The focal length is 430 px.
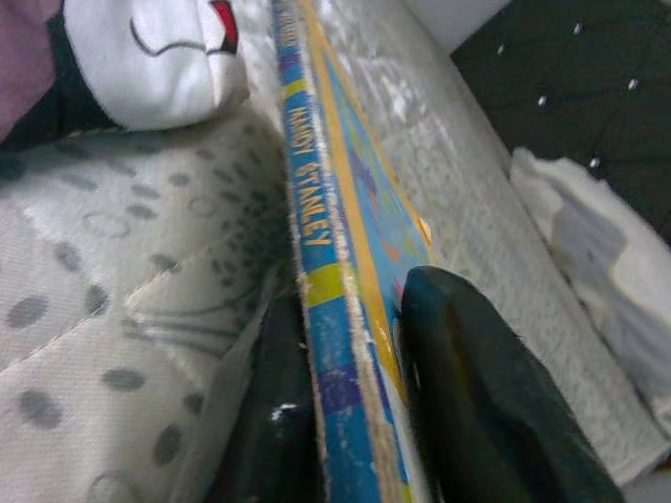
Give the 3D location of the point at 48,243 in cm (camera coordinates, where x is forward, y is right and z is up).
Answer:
(9.1, -6.2, 0.2)

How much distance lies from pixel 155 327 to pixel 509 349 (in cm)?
7.7

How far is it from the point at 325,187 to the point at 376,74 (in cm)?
39.1

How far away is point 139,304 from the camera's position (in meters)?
0.100

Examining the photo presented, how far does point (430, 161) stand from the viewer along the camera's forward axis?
1.333 feet

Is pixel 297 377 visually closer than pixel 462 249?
Yes

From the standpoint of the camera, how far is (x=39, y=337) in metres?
0.082

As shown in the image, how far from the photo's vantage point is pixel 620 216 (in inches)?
33.95

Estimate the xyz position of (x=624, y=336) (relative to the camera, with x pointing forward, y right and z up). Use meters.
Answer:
(0.770, 0.517, -0.155)

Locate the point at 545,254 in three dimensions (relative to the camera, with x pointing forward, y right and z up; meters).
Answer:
(0.785, 0.382, -0.005)

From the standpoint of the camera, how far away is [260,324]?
7.5 centimetres

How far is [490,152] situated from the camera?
925 mm

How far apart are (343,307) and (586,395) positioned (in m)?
0.430

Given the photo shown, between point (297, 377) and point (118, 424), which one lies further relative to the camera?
point (118, 424)

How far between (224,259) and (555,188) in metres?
0.948

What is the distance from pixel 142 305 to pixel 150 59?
6.1 centimetres

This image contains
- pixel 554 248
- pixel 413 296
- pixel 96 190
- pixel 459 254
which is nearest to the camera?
pixel 413 296

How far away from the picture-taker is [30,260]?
0.087 metres

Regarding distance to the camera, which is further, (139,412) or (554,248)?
(554,248)

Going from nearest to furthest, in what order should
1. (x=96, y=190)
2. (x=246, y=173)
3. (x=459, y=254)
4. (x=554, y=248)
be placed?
(x=96, y=190), (x=246, y=173), (x=459, y=254), (x=554, y=248)

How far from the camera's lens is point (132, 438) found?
8.4cm

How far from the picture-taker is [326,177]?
7.8 centimetres
